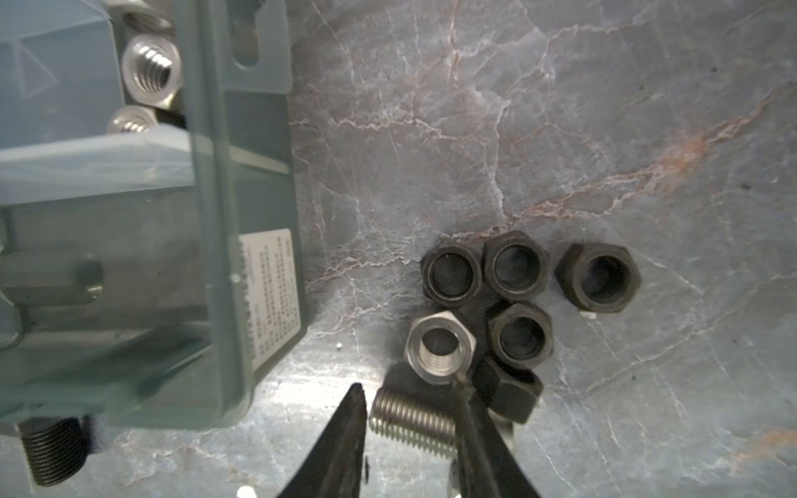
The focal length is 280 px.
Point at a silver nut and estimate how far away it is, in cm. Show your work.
Position in the image: (436, 367)
Opposite edges: (415, 320), (460, 372)
Apparent size = √((460 − 415)² + (372 − 320)²) = 69 px
Physical size ≈ 2.3 cm
Depth = focal length × physical size / apparent size = 280 × 2.3 / 69 = 9.3 cm
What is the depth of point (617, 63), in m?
0.096
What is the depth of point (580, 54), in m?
0.097
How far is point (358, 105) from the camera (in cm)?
10.7
